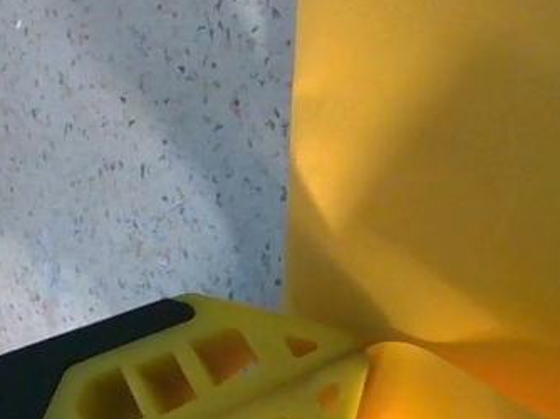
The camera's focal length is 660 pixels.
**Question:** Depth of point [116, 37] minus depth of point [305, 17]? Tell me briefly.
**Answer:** In this image, point [116, 37] is behind point [305, 17] by roughly 0.055 meters.

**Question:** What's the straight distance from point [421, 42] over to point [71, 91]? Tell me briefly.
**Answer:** Taking depth into account, point [421, 42] and point [71, 91] are 0.137 meters apart.

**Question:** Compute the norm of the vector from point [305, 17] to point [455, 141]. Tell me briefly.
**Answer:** A string stretched from point [305, 17] to point [455, 141] would measure 0.043 meters.

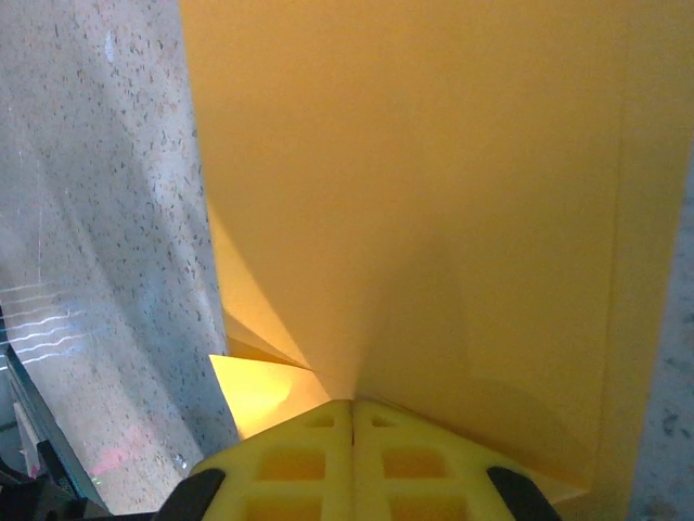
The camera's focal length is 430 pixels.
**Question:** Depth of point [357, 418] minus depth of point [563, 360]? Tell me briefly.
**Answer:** In this image, point [357, 418] is behind point [563, 360] by roughly 0.020 meters.

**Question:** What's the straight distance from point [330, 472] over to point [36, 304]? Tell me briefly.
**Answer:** Taking depth into account, point [330, 472] and point [36, 304] are 0.387 meters apart.

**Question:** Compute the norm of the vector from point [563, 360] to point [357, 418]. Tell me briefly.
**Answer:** A string stretched from point [563, 360] to point [357, 418] would measure 0.039 meters.

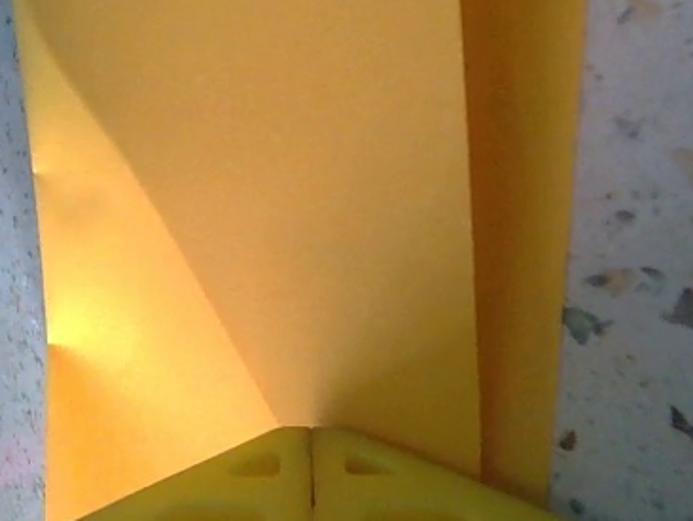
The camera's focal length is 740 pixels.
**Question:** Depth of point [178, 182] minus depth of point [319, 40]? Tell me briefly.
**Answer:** In this image, point [178, 182] is behind point [319, 40] by roughly 0.025 meters.

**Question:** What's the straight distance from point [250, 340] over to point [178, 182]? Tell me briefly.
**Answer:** Taking depth into account, point [250, 340] and point [178, 182] are 0.025 meters apart.

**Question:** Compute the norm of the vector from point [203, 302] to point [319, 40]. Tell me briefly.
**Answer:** A string stretched from point [203, 302] to point [319, 40] would measure 0.044 meters.

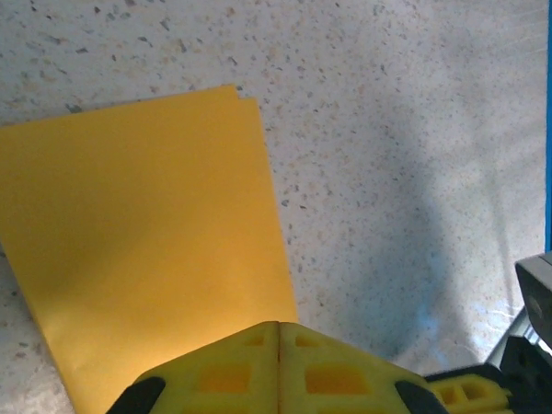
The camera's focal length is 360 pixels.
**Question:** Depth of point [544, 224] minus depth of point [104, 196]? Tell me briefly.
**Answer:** In this image, point [544, 224] is behind point [104, 196] by roughly 0.392 meters.

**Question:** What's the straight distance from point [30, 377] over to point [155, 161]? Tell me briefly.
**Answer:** Taking depth into account, point [30, 377] and point [155, 161] are 0.076 meters apart.

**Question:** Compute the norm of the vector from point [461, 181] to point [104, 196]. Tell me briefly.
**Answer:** A string stretched from point [461, 181] to point [104, 196] would measure 0.284 meters.

